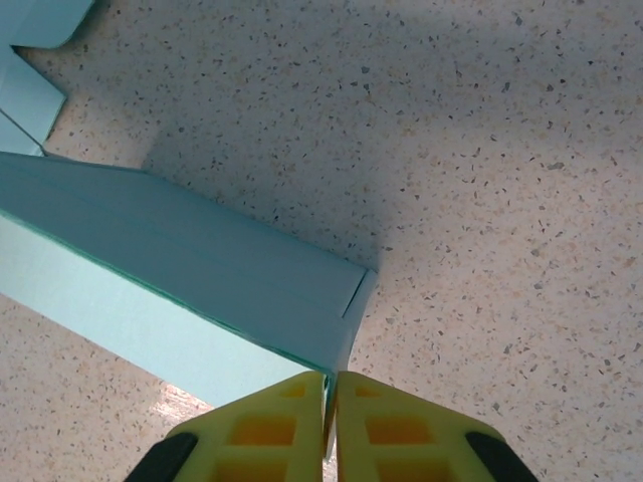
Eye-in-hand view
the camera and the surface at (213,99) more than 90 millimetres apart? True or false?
True.
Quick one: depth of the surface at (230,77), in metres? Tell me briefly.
The range from the camera to the surface at (230,77) is 0.221 metres.
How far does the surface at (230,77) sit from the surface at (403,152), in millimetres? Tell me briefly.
Between the surface at (403,152) and the surface at (230,77), the distance is 106 millimetres.
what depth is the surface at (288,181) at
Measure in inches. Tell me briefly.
In this image, the depth of the surface at (288,181) is roughly 8.6 inches.
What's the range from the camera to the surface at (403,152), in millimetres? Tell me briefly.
The range from the camera to the surface at (403,152) is 207 millimetres.
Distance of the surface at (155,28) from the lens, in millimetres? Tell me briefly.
The surface at (155,28) has a depth from the camera of 227 millimetres.
